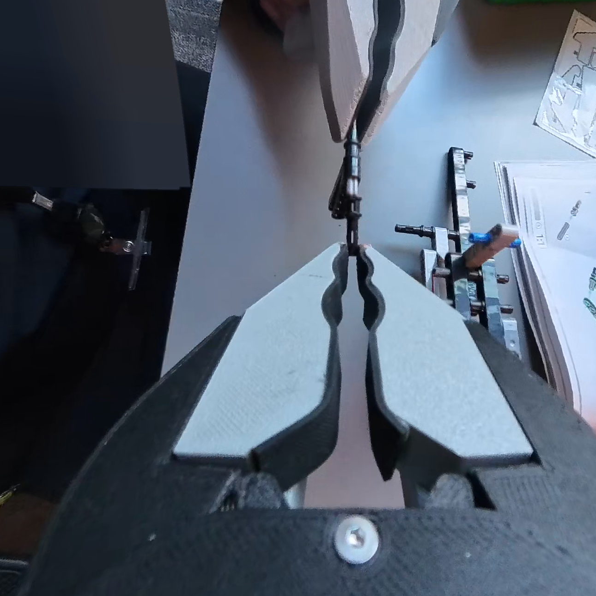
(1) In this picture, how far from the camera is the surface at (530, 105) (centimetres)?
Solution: Maybe 25.1 cm.
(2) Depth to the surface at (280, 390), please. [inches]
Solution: Estimated at 3.1 in.
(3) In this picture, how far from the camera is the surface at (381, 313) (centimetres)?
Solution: 9.7 cm from the camera.
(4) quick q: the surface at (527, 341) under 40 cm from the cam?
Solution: Yes.
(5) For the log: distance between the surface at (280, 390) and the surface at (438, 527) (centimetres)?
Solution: Close to 3.8 cm.
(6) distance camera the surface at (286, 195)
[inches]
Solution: It's about 9.1 in away.
